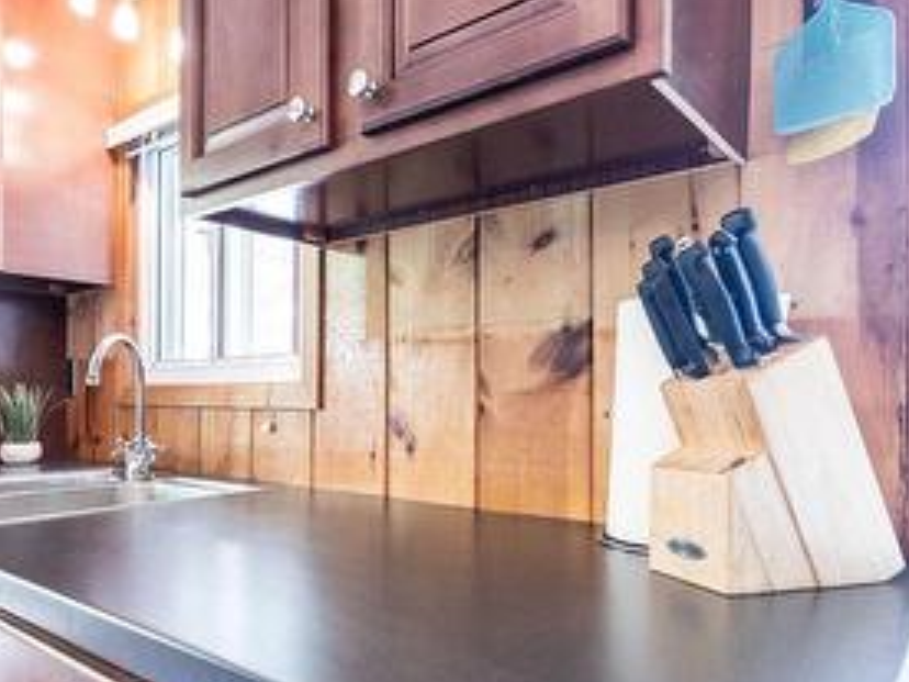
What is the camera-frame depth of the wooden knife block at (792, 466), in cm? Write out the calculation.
Edge pixels: (646, 542), (900, 542)
Actual span across the view ≈ 21.9 cm
Apparent span = 900 − 646 = 254 px
Focal length ≈ 780 px
Depth = focal length × actual span / apparent span = 780 × 21.9 / 254 = 67.3 cm
